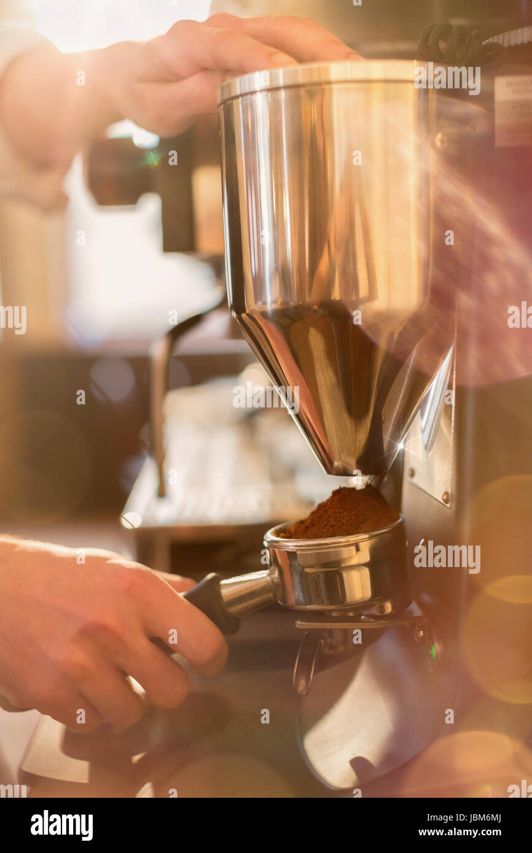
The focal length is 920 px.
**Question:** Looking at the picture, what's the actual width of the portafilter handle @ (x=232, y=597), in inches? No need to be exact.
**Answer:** 1 in

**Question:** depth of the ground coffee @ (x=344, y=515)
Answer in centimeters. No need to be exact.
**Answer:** 45 cm

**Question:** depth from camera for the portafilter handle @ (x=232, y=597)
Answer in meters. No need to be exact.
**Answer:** 0.49 m

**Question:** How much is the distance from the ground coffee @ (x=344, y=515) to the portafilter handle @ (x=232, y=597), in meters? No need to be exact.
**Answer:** 0.09 m

